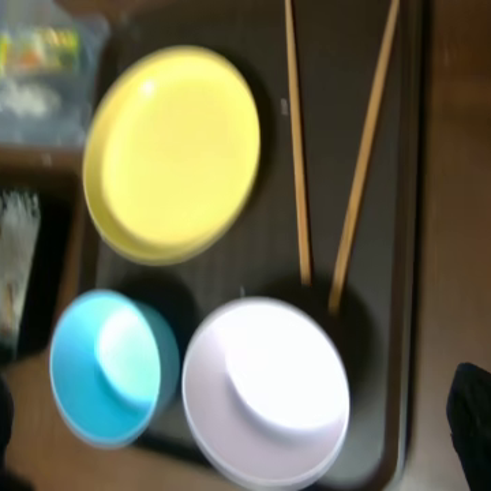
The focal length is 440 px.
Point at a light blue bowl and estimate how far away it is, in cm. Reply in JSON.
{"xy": [113, 355], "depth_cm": 40.1}
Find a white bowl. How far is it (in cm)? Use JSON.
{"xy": [266, 388], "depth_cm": 33.2}
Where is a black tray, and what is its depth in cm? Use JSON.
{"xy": [247, 266], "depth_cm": 35.5}
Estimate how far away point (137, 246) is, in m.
0.400
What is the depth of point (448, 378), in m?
0.283
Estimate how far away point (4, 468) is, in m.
0.468
